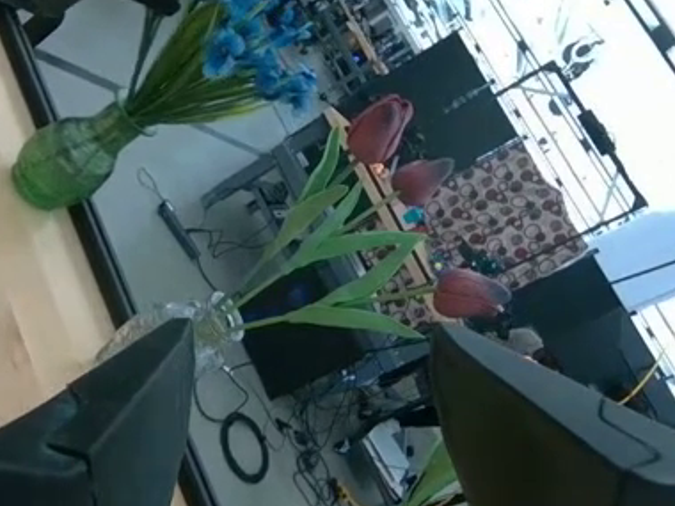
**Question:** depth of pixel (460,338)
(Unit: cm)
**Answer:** About 9.7 cm.

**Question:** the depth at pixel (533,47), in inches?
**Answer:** 138.3 in from the camera.

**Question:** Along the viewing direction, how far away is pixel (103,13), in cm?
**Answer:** 298.5 cm.

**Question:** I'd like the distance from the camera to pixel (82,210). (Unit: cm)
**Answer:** The camera is 53.9 cm from pixel (82,210).

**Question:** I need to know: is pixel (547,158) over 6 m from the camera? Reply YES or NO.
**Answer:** NO

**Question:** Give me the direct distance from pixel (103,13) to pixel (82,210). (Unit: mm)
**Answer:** ~2950 mm

